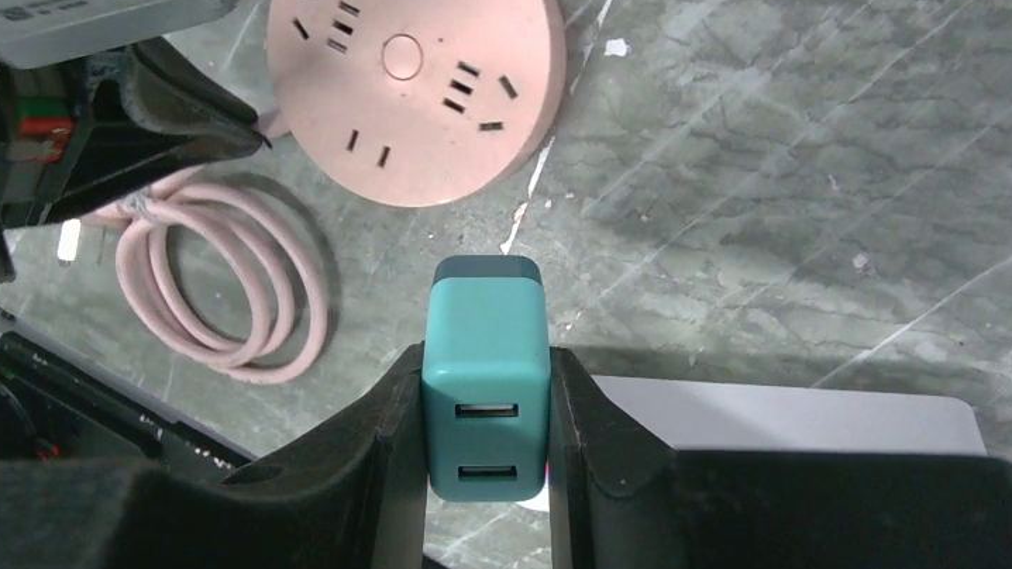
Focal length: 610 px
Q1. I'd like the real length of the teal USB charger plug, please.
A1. approx. 5 cm

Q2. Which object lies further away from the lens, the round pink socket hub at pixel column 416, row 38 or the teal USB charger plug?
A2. the round pink socket hub

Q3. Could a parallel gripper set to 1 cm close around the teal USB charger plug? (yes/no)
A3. no

